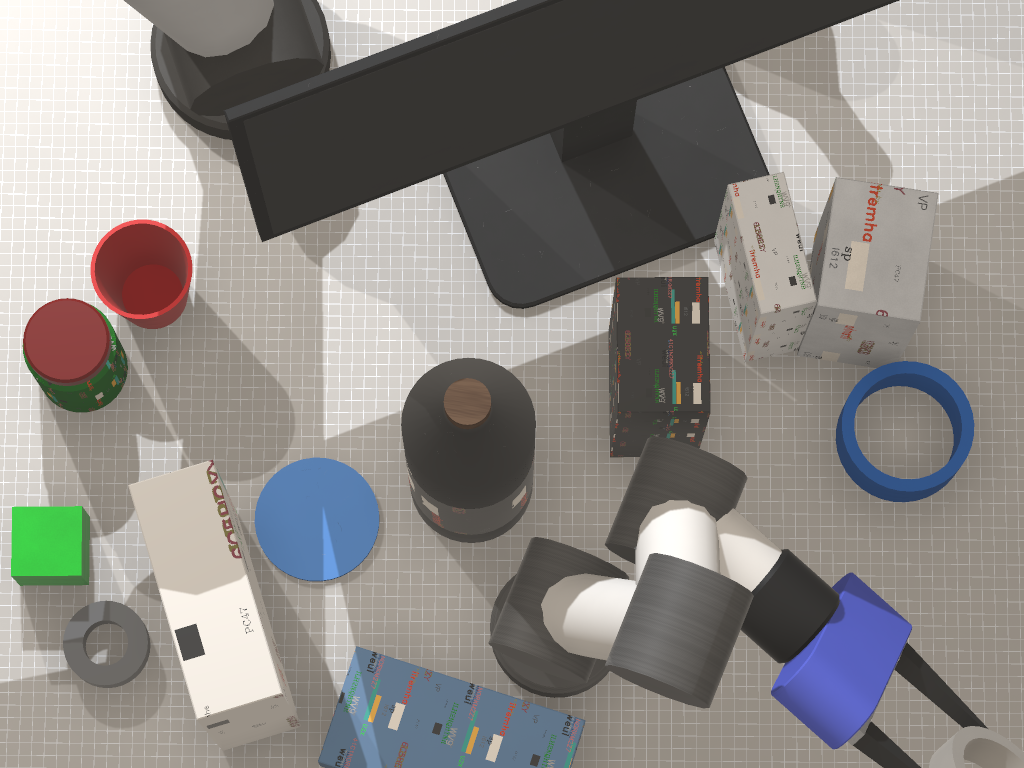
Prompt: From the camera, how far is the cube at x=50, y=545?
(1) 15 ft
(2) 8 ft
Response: 2

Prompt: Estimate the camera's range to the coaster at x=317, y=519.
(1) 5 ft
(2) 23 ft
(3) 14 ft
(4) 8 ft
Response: 4

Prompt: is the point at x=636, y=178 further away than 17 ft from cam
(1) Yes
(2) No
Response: 2

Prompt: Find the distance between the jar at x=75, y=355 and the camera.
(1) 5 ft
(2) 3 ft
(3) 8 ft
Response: 3

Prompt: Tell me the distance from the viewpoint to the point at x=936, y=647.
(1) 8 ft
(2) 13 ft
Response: 1

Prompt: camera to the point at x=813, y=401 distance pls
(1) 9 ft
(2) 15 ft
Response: 1

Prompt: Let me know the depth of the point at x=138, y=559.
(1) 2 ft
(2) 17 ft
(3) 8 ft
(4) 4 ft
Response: 3

